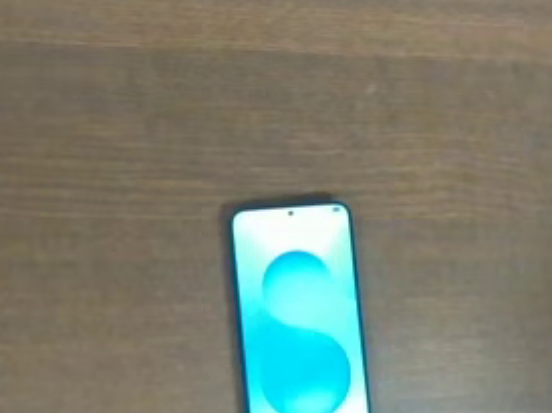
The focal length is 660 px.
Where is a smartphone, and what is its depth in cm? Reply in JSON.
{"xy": [291, 240], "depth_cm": 39.6}
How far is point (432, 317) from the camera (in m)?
0.420
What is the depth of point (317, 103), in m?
0.416
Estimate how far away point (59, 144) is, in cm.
38.5
